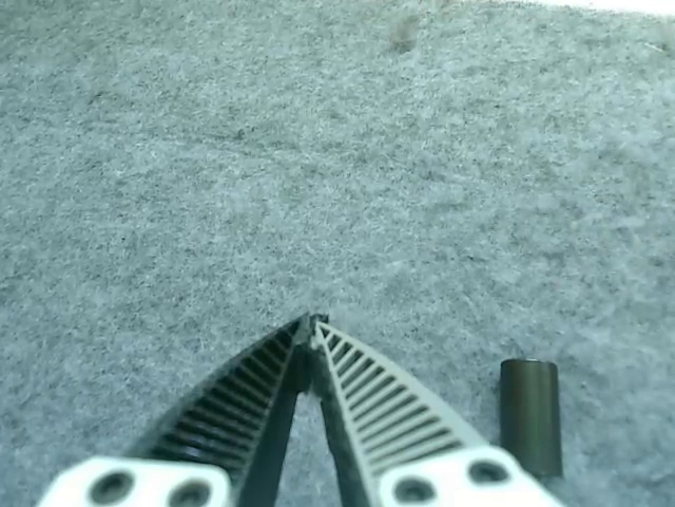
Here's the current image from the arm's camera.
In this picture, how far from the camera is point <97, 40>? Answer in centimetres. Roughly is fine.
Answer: Somewhere near 27 centimetres.
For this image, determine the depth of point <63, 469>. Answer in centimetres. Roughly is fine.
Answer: I'd estimate 17 centimetres.
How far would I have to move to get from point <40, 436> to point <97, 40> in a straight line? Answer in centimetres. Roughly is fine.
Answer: 21 centimetres
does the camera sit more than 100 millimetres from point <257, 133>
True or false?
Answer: true
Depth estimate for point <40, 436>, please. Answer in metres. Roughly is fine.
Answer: It's 0.18 metres away.
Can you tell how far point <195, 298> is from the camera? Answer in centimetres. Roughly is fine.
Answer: About 20 centimetres.
